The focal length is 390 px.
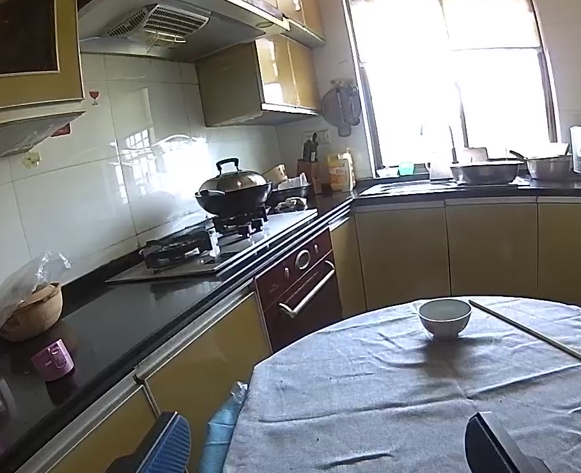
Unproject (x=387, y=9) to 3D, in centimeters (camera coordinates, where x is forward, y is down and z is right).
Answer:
(207.6, -142.3, 54.0)

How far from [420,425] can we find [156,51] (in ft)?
5.166

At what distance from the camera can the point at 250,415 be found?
2.019 ft

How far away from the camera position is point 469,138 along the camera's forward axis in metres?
2.102

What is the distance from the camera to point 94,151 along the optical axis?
1187 millimetres

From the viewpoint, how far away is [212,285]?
84.2 centimetres

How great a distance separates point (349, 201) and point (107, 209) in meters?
1.028

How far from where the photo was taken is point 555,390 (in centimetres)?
49.4

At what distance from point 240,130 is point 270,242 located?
1144 millimetres

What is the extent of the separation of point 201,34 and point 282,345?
1.199 m

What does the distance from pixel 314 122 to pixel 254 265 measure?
1575mm

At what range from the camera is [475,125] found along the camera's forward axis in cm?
206.8

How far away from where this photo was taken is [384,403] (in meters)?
0.580

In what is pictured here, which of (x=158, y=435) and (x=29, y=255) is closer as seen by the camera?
(x=158, y=435)

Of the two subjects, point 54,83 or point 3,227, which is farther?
point 3,227

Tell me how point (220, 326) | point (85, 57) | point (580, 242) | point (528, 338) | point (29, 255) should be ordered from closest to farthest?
point (528, 338), point (220, 326), point (29, 255), point (85, 57), point (580, 242)

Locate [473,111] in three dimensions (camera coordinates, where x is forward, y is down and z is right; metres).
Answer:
(2.053, -0.773, 1.035)

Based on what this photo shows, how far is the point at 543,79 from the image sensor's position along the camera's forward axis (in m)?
1.829

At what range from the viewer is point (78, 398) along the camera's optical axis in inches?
18.58

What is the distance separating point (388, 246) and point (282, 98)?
0.878m

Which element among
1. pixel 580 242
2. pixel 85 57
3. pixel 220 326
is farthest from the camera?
pixel 580 242

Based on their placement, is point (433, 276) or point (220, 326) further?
point (433, 276)

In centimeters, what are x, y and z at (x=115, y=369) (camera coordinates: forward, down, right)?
(54.8, 19.5, -28.0)
